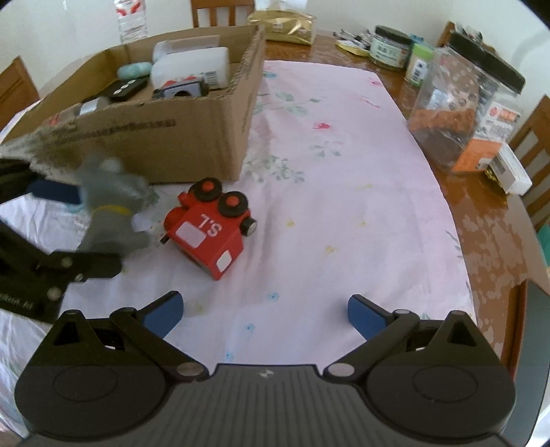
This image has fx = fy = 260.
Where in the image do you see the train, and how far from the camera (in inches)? [209, 234], 6 inches
